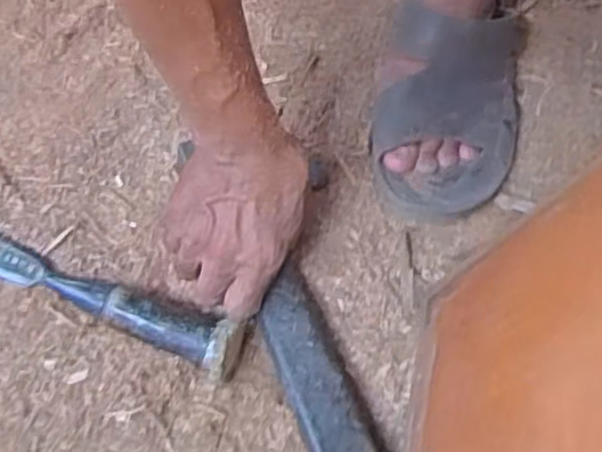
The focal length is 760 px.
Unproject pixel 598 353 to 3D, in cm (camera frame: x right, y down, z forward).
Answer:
(13.6, 5.8, 36.5)

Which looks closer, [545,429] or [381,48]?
[545,429]

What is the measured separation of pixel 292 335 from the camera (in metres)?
0.536

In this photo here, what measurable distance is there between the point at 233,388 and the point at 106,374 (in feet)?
0.295

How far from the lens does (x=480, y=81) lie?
2.015 ft

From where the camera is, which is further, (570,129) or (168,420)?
(570,129)

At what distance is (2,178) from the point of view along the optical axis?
588 millimetres

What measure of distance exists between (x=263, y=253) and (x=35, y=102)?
0.809 feet

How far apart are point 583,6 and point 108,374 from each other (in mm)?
516

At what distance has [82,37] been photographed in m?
0.639

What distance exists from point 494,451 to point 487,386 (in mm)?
42

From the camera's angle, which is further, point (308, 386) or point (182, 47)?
point (308, 386)

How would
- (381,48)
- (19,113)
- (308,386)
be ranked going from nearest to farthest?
(308,386) < (19,113) < (381,48)

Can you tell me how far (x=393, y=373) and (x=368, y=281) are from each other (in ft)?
0.237

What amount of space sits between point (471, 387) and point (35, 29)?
1.489 feet

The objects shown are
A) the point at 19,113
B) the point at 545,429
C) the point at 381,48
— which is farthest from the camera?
the point at 381,48

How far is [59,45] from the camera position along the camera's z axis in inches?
24.90

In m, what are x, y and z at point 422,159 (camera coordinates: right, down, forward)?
(0.097, -0.054, 0.622)

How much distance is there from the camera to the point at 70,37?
63.7 centimetres

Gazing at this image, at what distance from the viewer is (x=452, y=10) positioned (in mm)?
600

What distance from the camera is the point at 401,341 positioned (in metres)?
0.565

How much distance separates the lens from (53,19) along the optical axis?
639mm

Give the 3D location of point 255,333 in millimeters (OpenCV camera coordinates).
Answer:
(-33, 78, 563)
